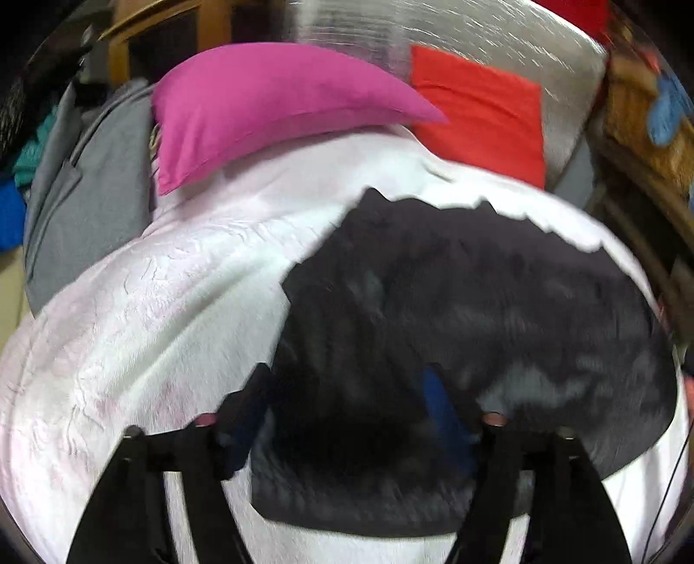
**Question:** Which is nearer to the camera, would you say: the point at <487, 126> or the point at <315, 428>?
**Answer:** point at <315, 428>

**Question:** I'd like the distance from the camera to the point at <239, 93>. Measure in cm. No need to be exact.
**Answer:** 19

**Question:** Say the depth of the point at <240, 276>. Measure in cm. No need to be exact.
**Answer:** 25

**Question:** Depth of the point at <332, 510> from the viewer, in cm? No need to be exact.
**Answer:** 11

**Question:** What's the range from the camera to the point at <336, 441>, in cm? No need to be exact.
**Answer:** 14

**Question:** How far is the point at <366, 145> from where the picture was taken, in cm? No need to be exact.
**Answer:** 33

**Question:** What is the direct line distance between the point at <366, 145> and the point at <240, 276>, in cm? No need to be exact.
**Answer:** 25

